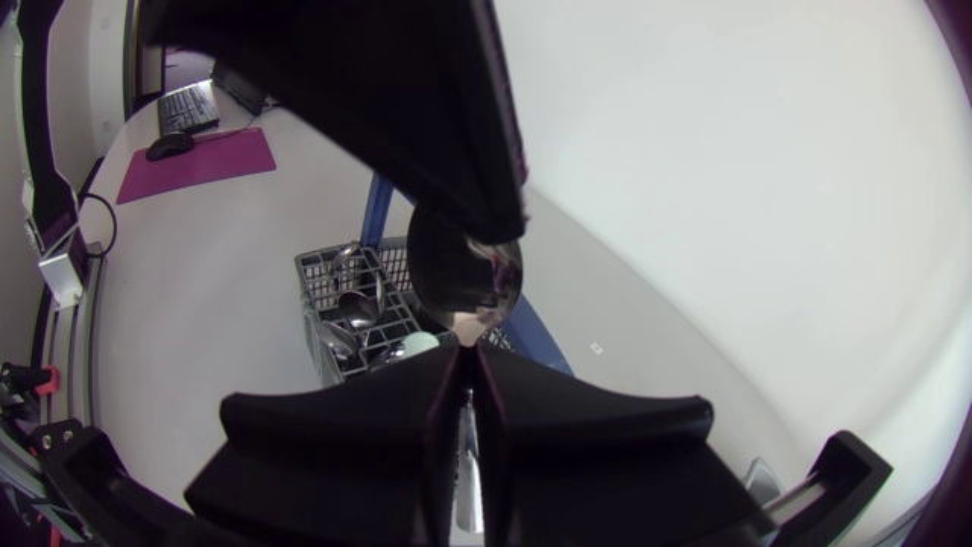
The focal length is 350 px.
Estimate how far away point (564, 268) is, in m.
0.595
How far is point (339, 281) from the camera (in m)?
0.265
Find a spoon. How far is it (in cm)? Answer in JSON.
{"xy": [467, 272], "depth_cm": 10.7}
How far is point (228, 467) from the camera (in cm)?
3.6
